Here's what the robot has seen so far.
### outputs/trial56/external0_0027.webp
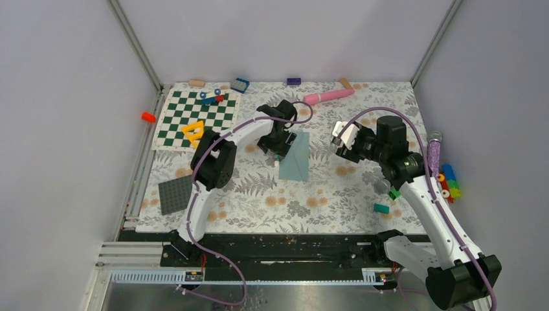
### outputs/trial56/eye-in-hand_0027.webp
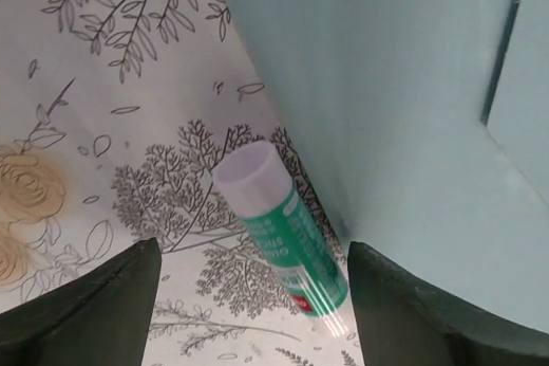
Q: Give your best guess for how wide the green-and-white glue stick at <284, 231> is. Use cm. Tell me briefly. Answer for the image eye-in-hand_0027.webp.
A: About 1.9 cm, judging by the image.
